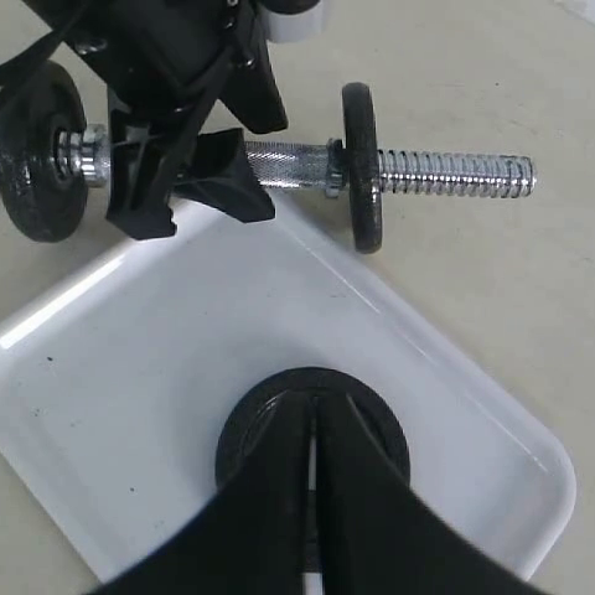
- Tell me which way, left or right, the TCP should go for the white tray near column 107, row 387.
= left
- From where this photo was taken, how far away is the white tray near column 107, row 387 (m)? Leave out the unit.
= 0.303
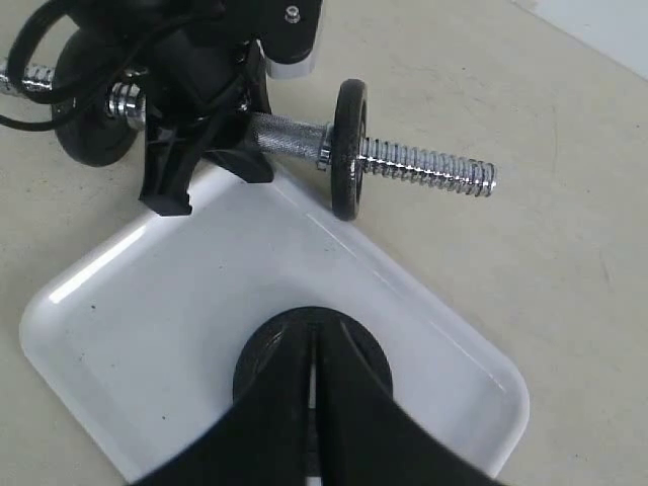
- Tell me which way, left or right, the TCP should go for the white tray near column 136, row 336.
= left
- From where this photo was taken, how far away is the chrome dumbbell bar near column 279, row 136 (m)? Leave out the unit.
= 0.289
